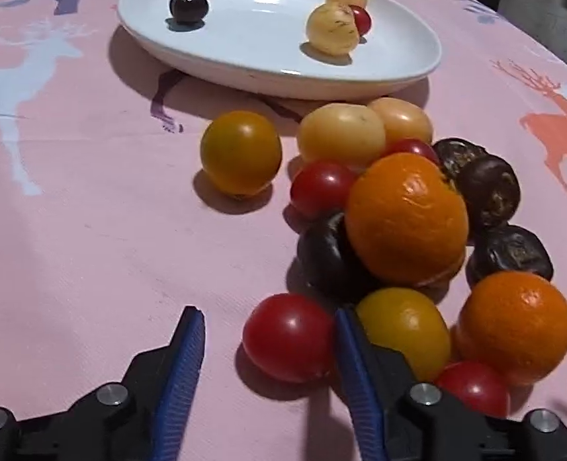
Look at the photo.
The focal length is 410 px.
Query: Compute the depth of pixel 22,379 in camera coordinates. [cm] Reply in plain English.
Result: That's 11.0 centimeters.
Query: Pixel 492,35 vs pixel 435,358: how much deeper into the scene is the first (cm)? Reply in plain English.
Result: 33.0 centimeters, approximately.
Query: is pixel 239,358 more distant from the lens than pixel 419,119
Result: No.
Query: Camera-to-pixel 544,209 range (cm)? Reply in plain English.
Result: 22.3 centimeters from the camera.
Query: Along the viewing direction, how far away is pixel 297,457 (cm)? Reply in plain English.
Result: Close to 11.4 centimeters.
